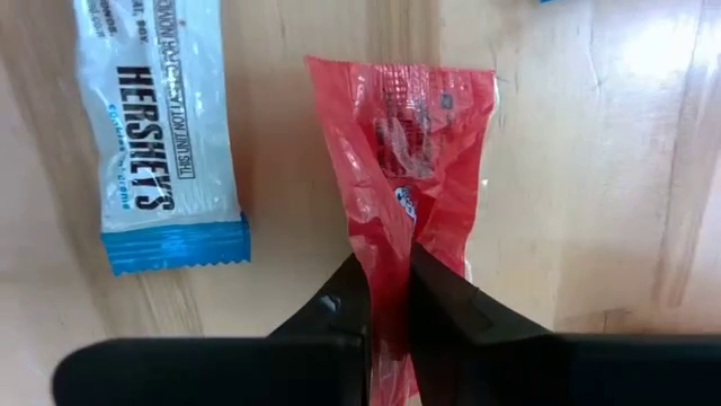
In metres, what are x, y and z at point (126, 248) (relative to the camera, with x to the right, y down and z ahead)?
(-0.055, 0.011, 0.086)

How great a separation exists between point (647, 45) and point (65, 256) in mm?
171

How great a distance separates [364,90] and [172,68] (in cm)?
4.2

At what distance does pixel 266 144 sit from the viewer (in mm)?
94

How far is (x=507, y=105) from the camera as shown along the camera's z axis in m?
0.10

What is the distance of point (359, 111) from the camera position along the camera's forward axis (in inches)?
3.49

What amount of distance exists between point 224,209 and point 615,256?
0.13 metres

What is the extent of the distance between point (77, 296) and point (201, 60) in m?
0.07

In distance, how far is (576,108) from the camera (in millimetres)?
108

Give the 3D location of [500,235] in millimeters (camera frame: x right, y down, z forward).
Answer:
(45, 11, 116)

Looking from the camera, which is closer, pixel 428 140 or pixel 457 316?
pixel 457 316

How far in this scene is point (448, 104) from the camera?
0.09 metres

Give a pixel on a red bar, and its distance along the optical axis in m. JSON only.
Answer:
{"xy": [408, 179], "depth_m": 0.095}

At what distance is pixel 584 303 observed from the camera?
0.13 m

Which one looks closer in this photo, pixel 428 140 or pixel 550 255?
pixel 428 140

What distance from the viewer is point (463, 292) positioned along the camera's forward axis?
0.240ft

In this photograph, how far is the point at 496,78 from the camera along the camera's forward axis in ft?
0.33

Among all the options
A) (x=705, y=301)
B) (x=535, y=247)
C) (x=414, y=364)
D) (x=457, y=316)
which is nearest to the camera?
(x=457, y=316)
